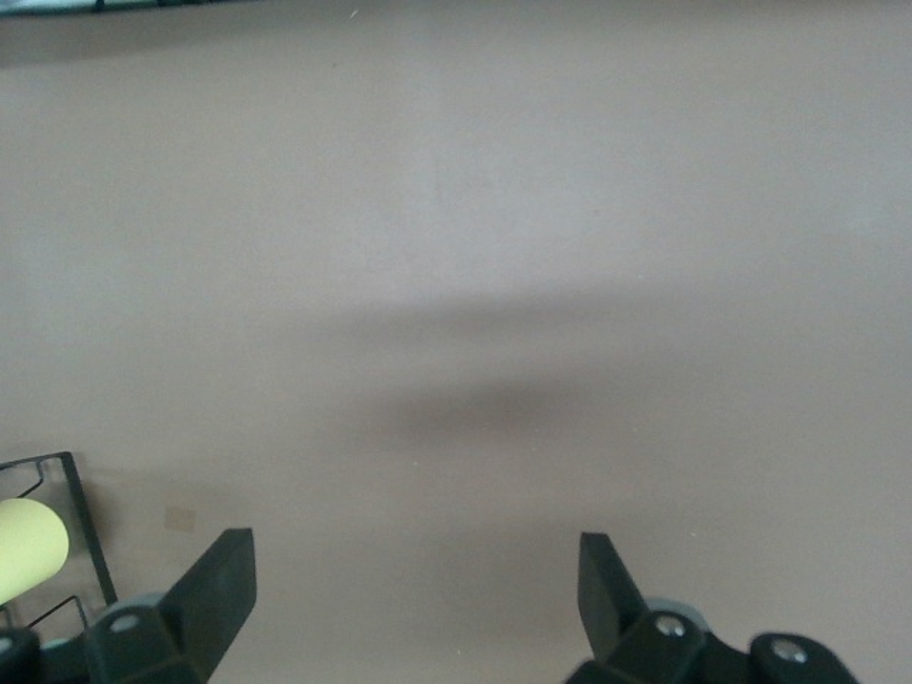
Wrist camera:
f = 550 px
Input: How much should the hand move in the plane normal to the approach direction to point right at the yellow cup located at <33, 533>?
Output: 33.3 centimeters to the left / 12.6 centimeters down
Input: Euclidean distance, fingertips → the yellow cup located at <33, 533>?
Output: 44.7 centimeters
